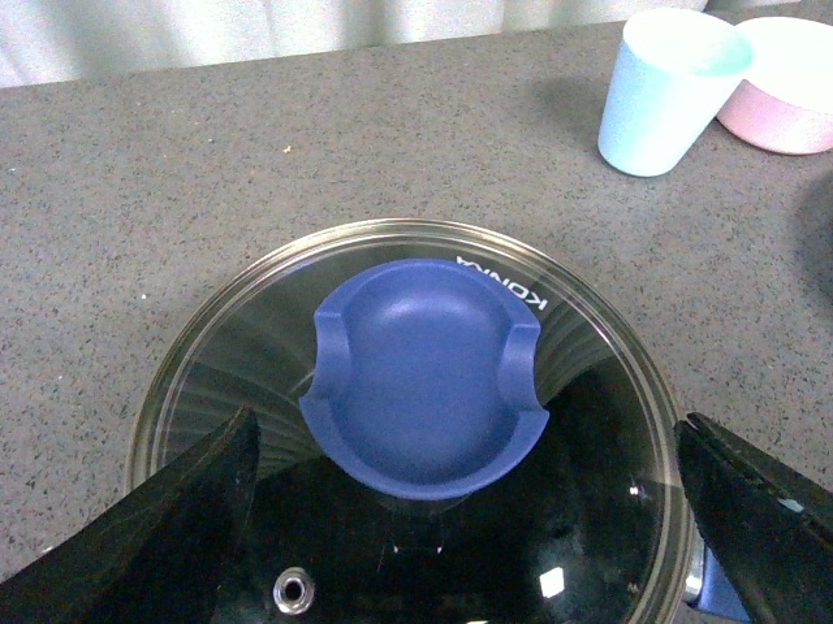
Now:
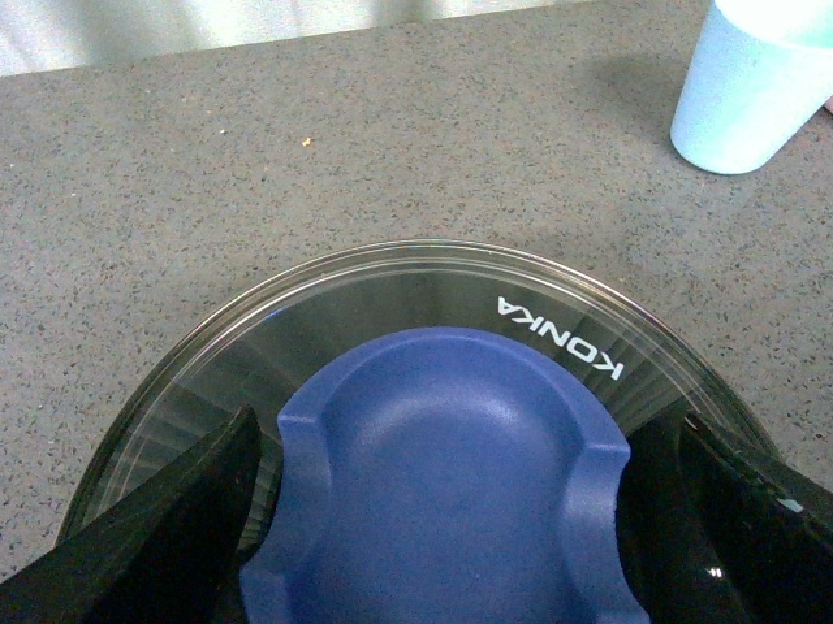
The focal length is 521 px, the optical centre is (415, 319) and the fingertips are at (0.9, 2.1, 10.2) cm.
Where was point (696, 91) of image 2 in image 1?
[615, 110]
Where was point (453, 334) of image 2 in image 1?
[422, 265]
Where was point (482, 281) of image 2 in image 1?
[442, 249]
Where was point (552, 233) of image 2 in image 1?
[501, 225]
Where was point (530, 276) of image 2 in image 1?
[481, 244]
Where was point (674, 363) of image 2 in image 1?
[595, 312]
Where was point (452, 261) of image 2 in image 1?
[418, 235]
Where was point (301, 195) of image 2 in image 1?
[284, 195]
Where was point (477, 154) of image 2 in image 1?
[436, 159]
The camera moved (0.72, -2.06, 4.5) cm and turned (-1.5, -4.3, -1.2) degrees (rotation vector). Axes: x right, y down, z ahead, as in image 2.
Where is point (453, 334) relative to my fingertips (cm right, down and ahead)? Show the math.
Same point in image 1: (422, 265)
Lens distortion: small
Without the rotation = (422, 265) rotated by (1.5, 4.3, 1.2) degrees = (463, 251)
Parallax in y = 251 - 334 = -83 px
Pixels from centre = 251 - 319 = -68 px
Depth = (focal length * move down - pixels from centre * move ahead) / parallax = (521 * (-2.06) - (-68) * 4.5) / (-83) = (-1073.26 - (-306)) / (-83) = -767.26 / (-83) = 9.2 cm
Right of the camera = (x - centre x) * depth / focal length = (453 - 415) * 9.2 / 521 = 0.7 cm
Down from the camera = (y - centre y) * depth / focal length = (334 - 319) * 9.2 / 521 = 0.3 cm
From the fingertips = (right, down, depth) - fingertips = (0.7, 0.3, 9.2) - (0.9, 2.1, 10.2) = (-0.2, -1.8, -1.0) cm
Would closing now pinch that exact spot? no
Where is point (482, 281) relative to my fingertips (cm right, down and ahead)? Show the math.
Same point in image 1: (442, 249)
Lens distortion: small
Without the rotation = (442, 249) rotated by (1.5, 4.3, 1.2) degrees = (483, 236)
Parallax in y = 236 - 281 = -45 px
Pixels from centre = 236 - 319 = -83 px
Depth = (focal length * move down - pixels from centre * move ahead) / parallax = (521 * (-2.06) - (-83) * 4.5) / (-45) = (-1073.26 - (-373.5)) / (-45) = -699.76 / (-45) = 15.6 cm
Right of the camera = (x - centre x) * depth / focal length = (482 - 415) * 15.6 / 521 = 2.0 cm
Down from the camera = (y - centre y) * depth / focal length = (281 - 319) * 15.6 / 521 = -1.1 cm
From the fingertips = (right, down, depth) - fingertips = (2.0, -1.1, 15.6) - (0.9, 2.1, 10.2) = (1.1, -3.2, 5.4) cm
Would closing now pinch that exact spot? no
